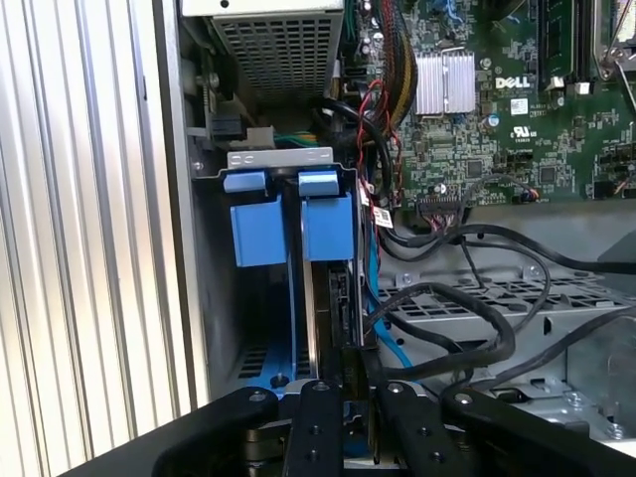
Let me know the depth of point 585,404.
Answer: Approx. 21.1 centimeters.
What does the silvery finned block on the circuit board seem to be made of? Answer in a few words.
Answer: Metal, probably aluminium
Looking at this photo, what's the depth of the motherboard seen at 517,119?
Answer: Approx. 30.0 centimeters.
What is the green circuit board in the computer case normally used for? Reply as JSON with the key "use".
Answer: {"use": "connecting the computer's components and letting them communicate"}
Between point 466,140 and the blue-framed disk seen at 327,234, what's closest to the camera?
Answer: The blue-framed disk seen at 327,234.
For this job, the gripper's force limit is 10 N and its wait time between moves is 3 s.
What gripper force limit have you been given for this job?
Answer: The gripper's force limit for this job is 10 N.
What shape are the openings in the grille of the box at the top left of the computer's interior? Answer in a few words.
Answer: Small and roughly square
